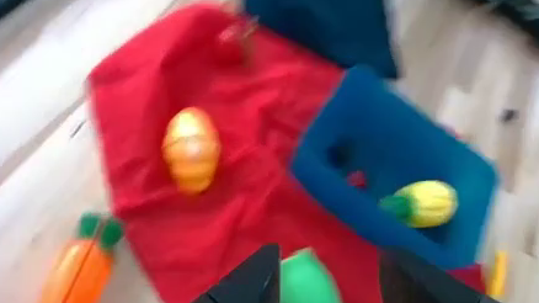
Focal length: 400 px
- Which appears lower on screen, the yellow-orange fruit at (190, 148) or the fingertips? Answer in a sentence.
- The fingertips are lower in the picture.
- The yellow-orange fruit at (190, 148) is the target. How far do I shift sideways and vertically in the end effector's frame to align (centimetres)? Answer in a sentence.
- The sideways and vertical offset from the gripper's axis to the yellow-orange fruit at (190, 148) is 10.1 centimetres left and 2.1 centimetres down.
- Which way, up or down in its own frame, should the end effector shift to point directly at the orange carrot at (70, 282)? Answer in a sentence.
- In the gripper frame, the vertical direction toward the orange carrot at (70, 282) is down.
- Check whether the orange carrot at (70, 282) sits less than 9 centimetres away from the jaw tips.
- nope
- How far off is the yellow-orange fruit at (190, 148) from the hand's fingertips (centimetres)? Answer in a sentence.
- The distance from the fingertips to the yellow-orange fruit at (190, 148) is 24.6 centimetres.
